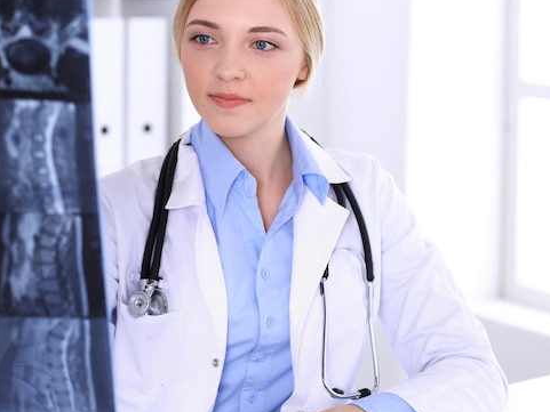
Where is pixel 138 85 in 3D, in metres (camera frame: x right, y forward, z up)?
(-0.32, 2.49, 0.28)

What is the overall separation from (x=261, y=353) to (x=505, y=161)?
4.93 feet

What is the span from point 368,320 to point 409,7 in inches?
49.2

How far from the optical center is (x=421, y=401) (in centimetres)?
141

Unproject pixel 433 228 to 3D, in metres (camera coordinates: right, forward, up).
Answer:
(0.40, 2.70, -0.06)

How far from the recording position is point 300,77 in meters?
1.56

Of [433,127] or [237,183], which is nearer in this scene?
[237,183]

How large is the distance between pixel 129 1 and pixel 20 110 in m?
1.85

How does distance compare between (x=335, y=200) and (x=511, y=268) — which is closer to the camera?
(x=335, y=200)

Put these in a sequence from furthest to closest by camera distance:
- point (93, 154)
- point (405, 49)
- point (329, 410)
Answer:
point (405, 49), point (329, 410), point (93, 154)

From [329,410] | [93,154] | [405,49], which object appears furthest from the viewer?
[405,49]

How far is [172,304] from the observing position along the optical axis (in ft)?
4.65

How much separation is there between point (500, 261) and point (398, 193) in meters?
1.29

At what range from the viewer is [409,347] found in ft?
5.18

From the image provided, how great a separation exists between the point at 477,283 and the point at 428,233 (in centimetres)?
22

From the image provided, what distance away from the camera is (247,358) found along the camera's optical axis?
1459 mm

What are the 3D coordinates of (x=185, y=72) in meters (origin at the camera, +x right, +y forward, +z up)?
(-0.12, 1.41, 0.18)

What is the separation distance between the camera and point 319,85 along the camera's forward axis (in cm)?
292

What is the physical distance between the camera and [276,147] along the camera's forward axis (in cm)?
159

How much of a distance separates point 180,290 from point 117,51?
1.14m

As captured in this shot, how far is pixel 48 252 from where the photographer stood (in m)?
0.88

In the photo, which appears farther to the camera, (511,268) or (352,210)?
(511,268)

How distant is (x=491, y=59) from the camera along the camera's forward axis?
2705mm
